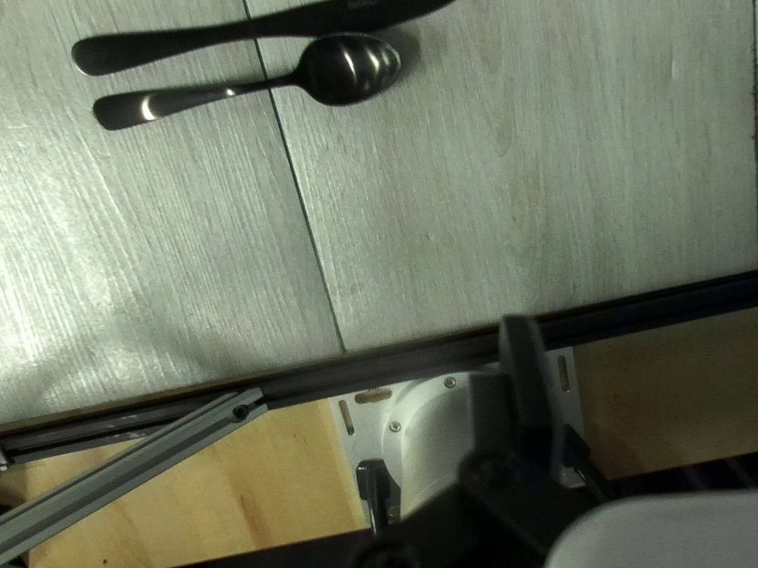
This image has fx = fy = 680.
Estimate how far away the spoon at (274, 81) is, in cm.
43.0
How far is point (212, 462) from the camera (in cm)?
53.3
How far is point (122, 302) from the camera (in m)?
0.48
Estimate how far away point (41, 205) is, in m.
0.45
